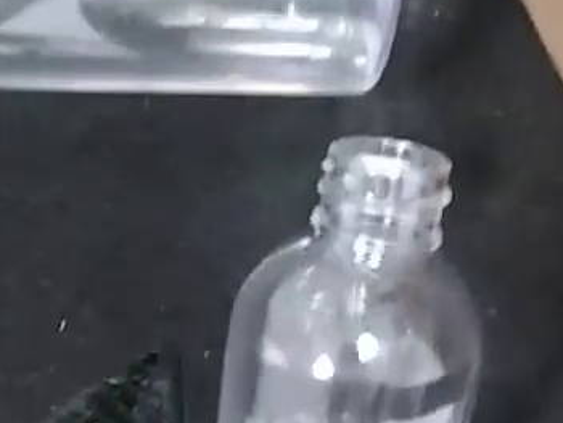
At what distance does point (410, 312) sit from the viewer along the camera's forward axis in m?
0.113

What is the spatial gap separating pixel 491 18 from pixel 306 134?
35 millimetres

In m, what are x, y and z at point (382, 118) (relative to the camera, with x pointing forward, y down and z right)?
(0.130, -0.016, 0.017)

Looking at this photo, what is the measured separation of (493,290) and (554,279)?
0.011m

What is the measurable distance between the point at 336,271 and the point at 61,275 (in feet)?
0.195

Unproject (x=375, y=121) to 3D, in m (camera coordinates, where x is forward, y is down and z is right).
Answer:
(0.130, -0.016, 0.016)

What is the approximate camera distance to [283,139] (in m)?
0.131

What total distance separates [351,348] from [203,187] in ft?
0.141

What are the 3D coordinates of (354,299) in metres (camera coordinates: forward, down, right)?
(0.110, 0.013, 0.011)

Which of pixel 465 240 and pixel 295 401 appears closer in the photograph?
pixel 295 401

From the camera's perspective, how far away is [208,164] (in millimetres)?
133

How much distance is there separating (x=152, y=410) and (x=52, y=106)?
0.186 ft

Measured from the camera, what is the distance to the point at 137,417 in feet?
0.355

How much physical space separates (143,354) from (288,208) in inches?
1.69

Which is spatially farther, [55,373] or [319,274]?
[55,373]

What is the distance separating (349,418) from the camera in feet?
0.366

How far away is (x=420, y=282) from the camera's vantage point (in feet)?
0.375

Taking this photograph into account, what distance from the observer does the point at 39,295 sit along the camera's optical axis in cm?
14.2

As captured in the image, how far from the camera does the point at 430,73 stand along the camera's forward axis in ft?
0.418

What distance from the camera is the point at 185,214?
136 mm
